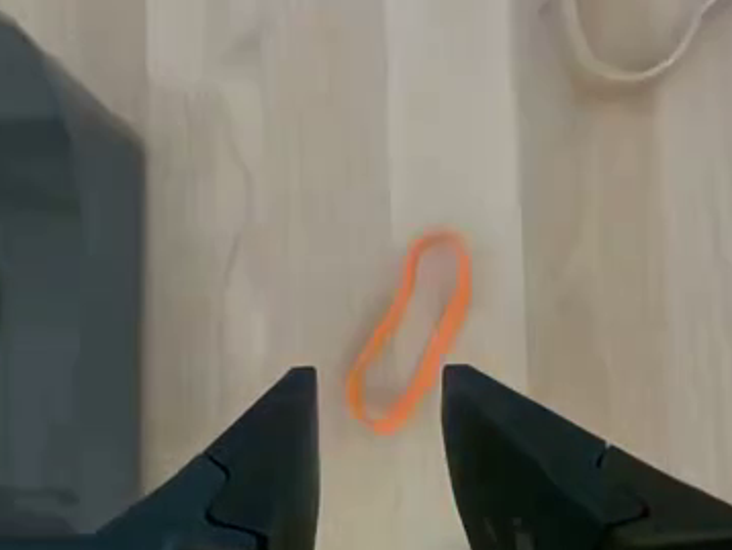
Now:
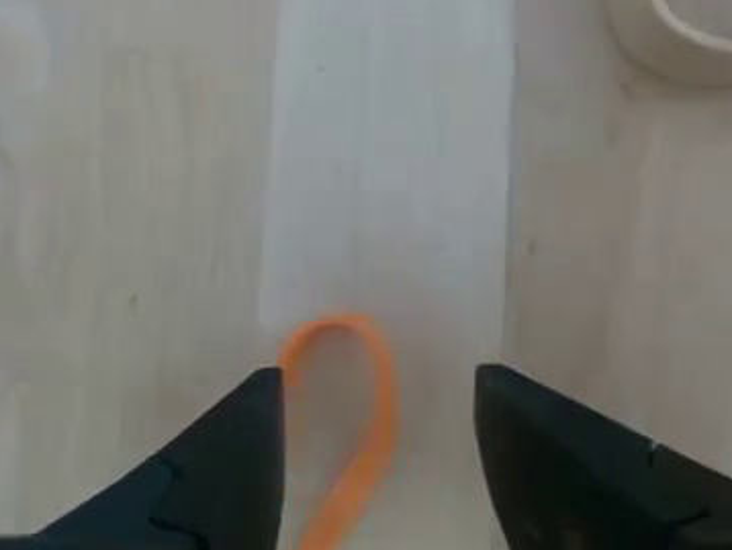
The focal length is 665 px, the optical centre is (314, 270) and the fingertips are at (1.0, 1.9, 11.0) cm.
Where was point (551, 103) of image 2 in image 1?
[535, 115]
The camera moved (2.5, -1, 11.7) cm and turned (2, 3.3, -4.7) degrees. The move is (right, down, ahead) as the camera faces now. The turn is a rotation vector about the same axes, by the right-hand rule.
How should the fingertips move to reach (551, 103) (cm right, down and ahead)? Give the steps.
Same point in image 1: (535, 115)
Lens distortion: small
Without the rotation = (535, 115) rotated by (-2, -3.3, 4.7) degrees = (503, 158)
Parallax in y = 158 - 103 = 55 px
Pixels from centre = 158 - 270 = -112 px
Depth = (focal length × move down - pixels from centre × move ahead) / parallax = (665 × (-1) - (-112) × 11.7) / 55 = (-665 - (-1310.4)) / 55 = 645.4 / 55 = 11.7 cm
Right of the camera = (x - centre x) × depth / focal length = (551 - 314) × 11.7 / 665 = 4.2 cm
Down from the camera = (y - centre y) × depth / focal length = (103 - 270) × 11.7 / 665 = -2.9 cm
From the fingertips = (right, down, depth) - fingertips = (4.2, -2.9, 11.7) - (1.0, 1.9, 11.0) = (3.2, -4.8, 0.7) cm
Between the fingers? no
